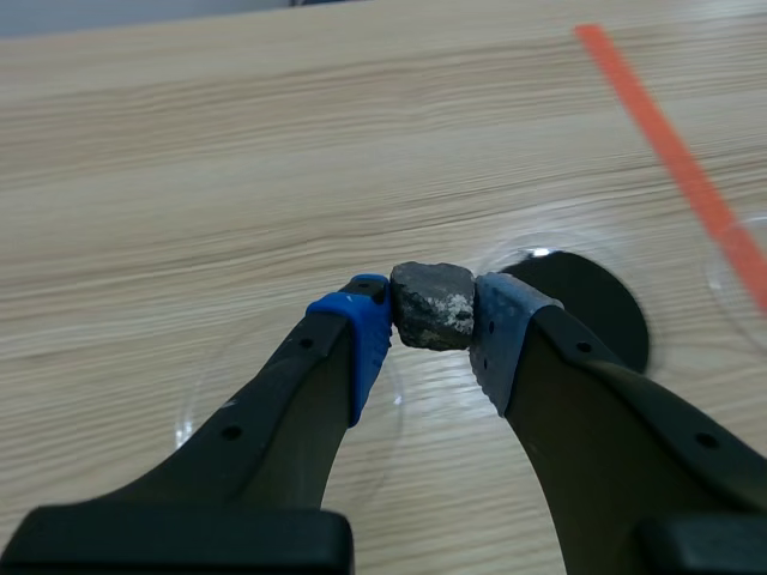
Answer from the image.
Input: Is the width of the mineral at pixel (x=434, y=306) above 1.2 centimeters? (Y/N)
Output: Y.
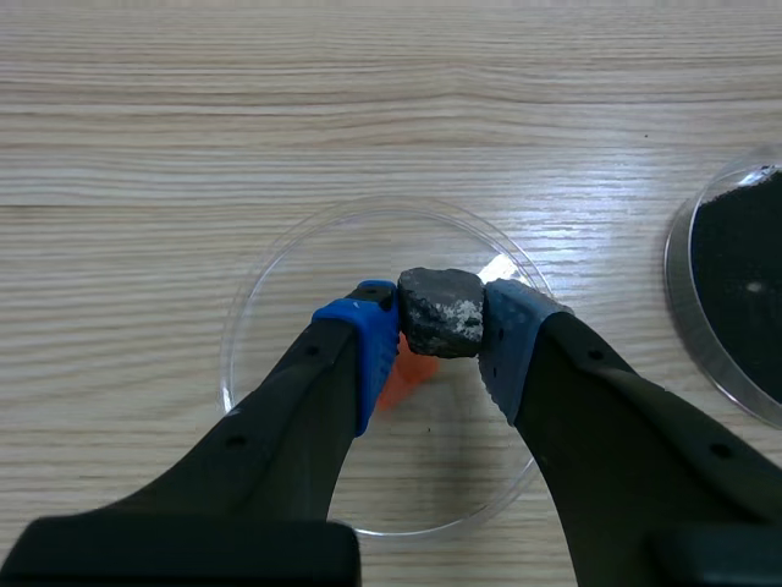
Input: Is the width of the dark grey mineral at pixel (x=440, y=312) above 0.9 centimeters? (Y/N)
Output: Y.
